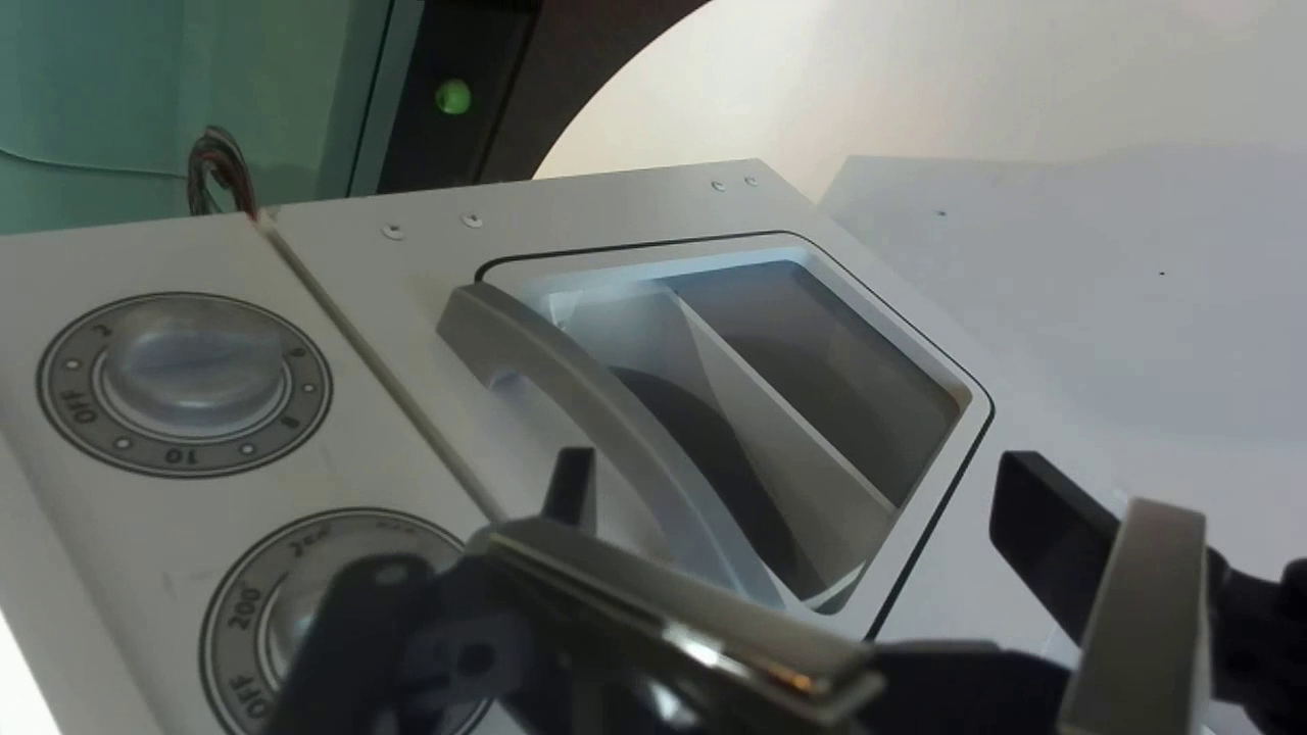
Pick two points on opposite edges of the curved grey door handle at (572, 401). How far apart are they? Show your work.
Real size ~ 12.2 cm
Edge pixels: (454, 290), (780, 596)
Size in the image = sqrt((780 - 454)**2 + (596 - 290)**2) = 447 px
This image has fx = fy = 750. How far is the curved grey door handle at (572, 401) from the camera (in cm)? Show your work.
Distance from the camera = focal length * real size / size in the image = 750 * 12.2 / 447 = 20.5 cm
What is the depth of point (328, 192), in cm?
157.2
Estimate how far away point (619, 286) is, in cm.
30.7
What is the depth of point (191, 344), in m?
0.173
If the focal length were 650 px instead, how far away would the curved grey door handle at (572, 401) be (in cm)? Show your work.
Distance from the camera = focal length * real size / size in the image = 650 * 12.2 / 447 = 17.7 cm
